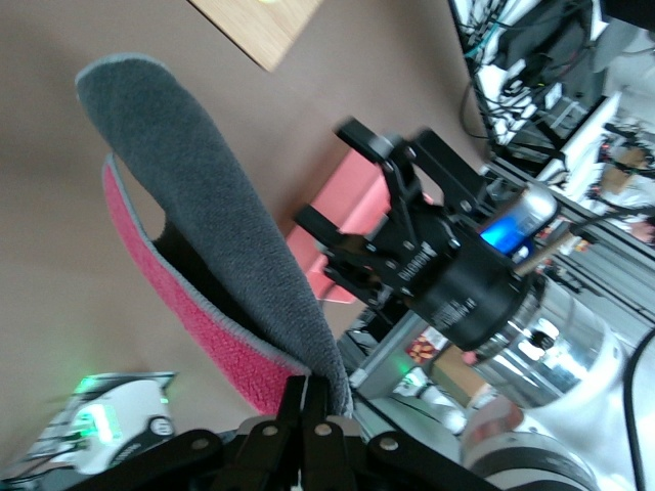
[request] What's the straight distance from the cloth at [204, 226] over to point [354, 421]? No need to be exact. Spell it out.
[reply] ten centimetres
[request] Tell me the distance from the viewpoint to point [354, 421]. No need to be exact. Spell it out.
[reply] thirteen centimetres
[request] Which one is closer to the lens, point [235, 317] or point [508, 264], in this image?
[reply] point [235, 317]
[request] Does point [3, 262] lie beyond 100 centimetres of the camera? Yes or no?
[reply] no
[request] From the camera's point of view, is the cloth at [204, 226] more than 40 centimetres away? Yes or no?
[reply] no
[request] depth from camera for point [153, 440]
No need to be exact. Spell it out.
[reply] sixty-nine centimetres
